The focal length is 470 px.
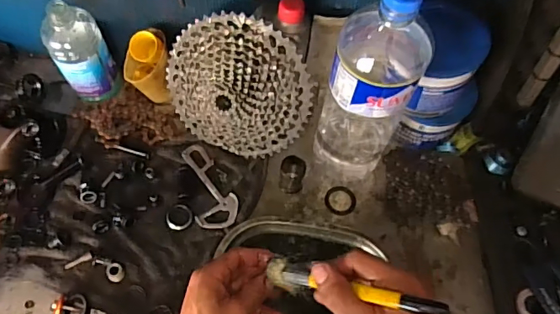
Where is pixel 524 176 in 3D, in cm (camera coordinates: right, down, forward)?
(28.0, 2.2, 57.9)

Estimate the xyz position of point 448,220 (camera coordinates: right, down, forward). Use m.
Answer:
(0.211, 0.080, 0.628)

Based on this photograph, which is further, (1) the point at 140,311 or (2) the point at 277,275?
(1) the point at 140,311

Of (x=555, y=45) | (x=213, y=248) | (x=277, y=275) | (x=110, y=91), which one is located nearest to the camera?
(x=277, y=275)

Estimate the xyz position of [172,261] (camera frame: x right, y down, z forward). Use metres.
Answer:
(-0.137, 0.132, 0.591)

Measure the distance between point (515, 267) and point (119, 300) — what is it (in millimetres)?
462

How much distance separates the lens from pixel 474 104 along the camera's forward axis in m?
0.624

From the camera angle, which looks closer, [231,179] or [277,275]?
[277,275]

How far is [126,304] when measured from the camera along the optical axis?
0.562 m

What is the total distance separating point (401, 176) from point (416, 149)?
0.043 metres

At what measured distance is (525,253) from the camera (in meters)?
0.571

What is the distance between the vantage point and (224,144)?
65.9 cm

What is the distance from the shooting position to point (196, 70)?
600 millimetres

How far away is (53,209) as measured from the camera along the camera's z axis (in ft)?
2.023

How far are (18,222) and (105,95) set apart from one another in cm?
21.8

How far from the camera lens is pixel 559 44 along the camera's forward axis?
0.519 meters

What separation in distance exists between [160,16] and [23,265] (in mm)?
374

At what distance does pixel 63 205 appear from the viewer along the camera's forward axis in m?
0.617

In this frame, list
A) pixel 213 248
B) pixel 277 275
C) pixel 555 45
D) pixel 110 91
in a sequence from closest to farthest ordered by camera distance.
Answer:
pixel 277 275, pixel 555 45, pixel 213 248, pixel 110 91

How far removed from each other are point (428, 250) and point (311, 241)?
14.8 centimetres

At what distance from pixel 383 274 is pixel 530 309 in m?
0.232

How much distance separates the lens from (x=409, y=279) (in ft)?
1.323

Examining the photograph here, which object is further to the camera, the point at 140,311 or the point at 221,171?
the point at 221,171
